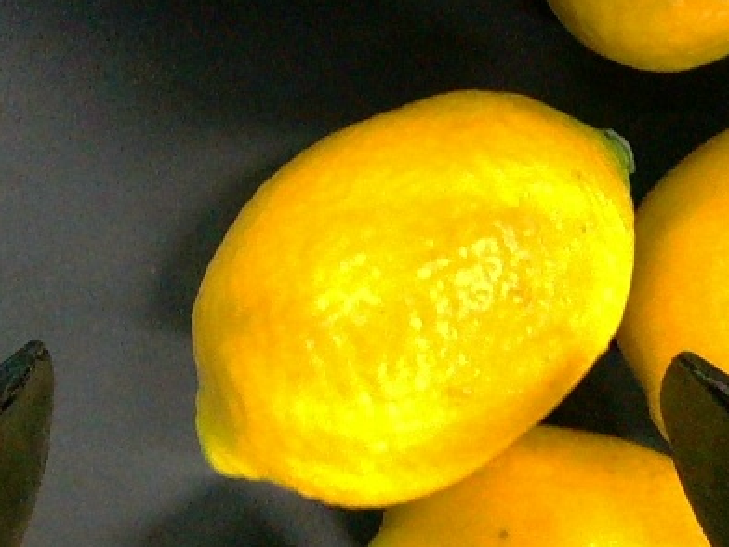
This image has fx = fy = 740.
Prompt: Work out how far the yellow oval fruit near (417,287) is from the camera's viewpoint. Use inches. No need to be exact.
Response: 4 in.

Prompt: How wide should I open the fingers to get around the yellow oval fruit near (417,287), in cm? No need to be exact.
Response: 7 cm.

